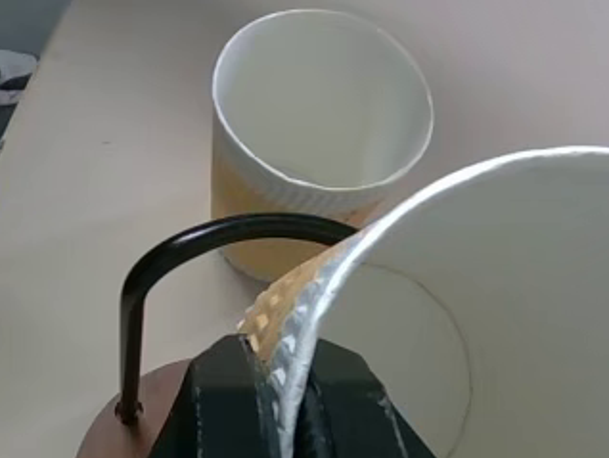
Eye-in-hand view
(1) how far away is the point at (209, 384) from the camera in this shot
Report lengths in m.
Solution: 0.071
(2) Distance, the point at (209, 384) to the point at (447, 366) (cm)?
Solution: 9.7
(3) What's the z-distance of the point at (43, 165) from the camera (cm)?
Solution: 30.9
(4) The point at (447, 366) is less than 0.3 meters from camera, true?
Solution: Yep.
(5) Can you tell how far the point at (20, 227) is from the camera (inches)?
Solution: 11.5
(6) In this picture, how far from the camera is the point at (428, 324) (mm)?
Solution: 156
